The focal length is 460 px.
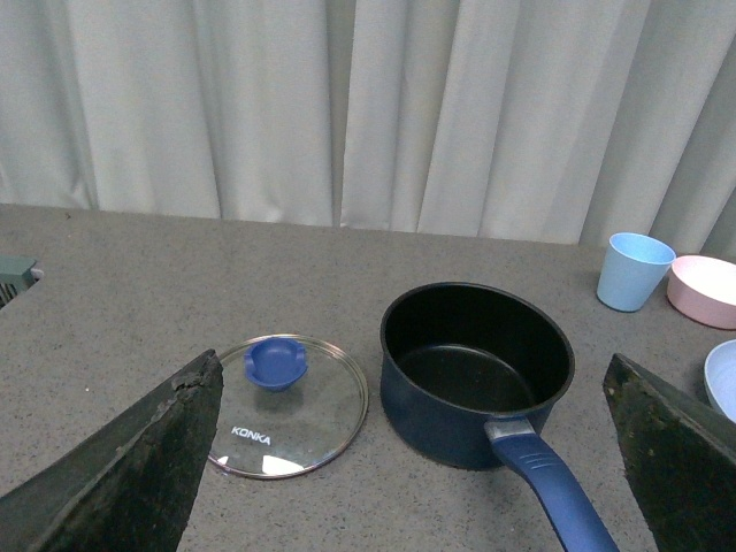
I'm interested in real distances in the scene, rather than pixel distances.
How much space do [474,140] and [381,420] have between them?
417 millimetres

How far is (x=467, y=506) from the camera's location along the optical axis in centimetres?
36.0

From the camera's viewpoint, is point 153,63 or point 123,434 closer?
point 123,434

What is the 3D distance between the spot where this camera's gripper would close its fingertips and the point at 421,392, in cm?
25.6

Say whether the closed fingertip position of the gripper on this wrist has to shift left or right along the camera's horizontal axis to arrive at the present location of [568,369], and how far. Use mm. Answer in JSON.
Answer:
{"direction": "right", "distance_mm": 155}

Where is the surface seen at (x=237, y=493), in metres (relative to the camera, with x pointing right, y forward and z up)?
(-0.102, 0.357, -0.164)

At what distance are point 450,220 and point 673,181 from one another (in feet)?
1.14

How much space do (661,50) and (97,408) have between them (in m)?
0.79

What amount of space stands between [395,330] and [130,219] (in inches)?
20.27

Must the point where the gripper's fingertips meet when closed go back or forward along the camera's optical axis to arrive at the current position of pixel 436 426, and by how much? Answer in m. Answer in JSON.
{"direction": "forward", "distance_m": 0.257}

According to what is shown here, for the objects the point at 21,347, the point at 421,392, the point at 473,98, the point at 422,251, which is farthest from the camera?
the point at 422,251

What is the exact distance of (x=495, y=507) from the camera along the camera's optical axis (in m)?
0.36

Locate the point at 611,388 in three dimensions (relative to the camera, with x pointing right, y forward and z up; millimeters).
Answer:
(52, 97, -22)

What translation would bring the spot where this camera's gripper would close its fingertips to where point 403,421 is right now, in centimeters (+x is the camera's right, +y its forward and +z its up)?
(2.0, 28.9, -9.9)

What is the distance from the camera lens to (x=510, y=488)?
1.230 feet

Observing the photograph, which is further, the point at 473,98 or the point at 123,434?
the point at 473,98

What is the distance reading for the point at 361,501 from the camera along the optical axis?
1.173 ft

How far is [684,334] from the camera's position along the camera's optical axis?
567 mm

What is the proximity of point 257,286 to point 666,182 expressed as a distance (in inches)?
24.15

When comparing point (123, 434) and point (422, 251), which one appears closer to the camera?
point (123, 434)

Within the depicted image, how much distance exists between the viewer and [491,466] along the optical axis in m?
0.38

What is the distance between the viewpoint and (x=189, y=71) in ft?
2.04

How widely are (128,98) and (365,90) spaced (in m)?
0.34

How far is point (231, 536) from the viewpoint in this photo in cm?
32.9

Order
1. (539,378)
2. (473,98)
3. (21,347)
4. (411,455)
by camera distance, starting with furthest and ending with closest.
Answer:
1. (473,98)
2. (21,347)
3. (539,378)
4. (411,455)

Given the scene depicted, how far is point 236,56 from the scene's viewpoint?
613mm

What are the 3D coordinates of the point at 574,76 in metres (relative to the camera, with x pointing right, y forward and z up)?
(0.274, 0.603, 0.275)
